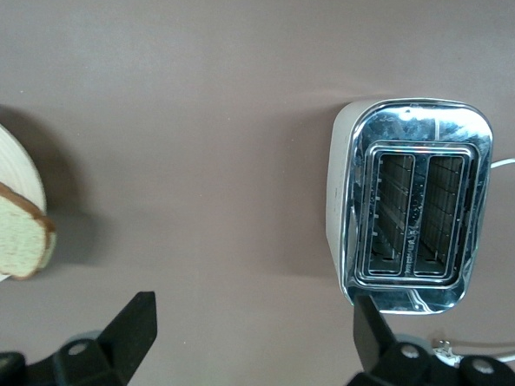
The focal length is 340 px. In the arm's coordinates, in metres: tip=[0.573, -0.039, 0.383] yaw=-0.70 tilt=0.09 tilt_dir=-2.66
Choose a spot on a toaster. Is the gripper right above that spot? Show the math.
Toaster: pixel (417, 205)
Going straight down, the gripper lands at: (279, 168)
Offset right in the picture ≈ 0.153 m
Offset up in the picture ≈ -0.010 m
Picture right, in the arm's axes = (cos(yaw), sin(yaw)) = (cos(-0.70), sin(-0.70)) = (0.765, -0.644)
Picture up, in the arm's axes = (-sin(yaw), cos(yaw)) = (0.644, 0.765)
Move = offset right * picture right + offset up * picture up = 0.153 * (0.765, -0.644) + (-0.010) * (0.644, 0.765) = (0.111, -0.106) m
New position = tip + move = (0.573, -0.039) + (0.111, -0.106) = (0.684, -0.145) m
Distance to move = sqrt(0.111^2 + (-0.106)^2) = 0.153 m
Lined up (within 0.02 m)? 0.153 >= 0.02, so no
